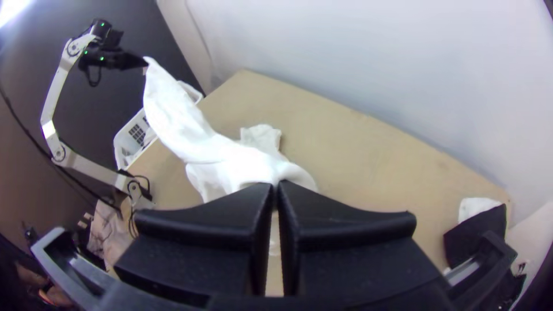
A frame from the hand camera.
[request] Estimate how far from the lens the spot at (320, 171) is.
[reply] 47.5 cm
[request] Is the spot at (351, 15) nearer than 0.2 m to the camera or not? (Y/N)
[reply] N
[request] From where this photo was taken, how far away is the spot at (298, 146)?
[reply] 54.3 cm
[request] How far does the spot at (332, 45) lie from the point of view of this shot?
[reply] 52.7 cm
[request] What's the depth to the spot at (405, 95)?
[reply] 45.9 cm
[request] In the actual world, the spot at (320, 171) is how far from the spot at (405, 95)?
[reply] 31.8 cm
